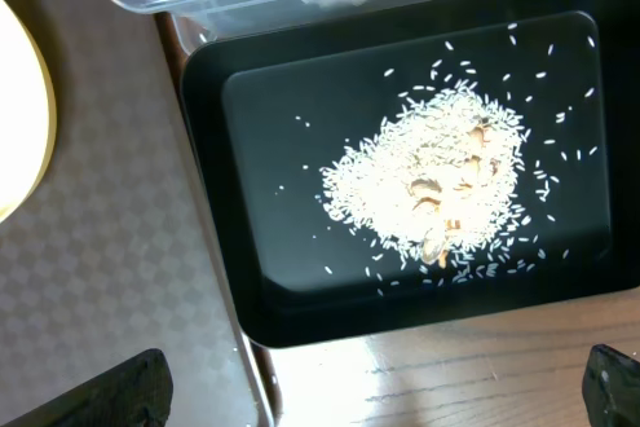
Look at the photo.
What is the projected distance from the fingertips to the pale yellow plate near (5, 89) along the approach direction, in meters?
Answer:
0.211 meters
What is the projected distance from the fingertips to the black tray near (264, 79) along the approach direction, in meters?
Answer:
0.218 meters
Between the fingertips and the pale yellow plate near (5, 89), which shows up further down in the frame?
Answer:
The fingertips
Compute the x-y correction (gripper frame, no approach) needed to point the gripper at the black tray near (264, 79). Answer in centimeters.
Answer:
7.0 centimeters to the left / 4.8 centimeters up
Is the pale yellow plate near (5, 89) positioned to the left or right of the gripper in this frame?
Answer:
Left
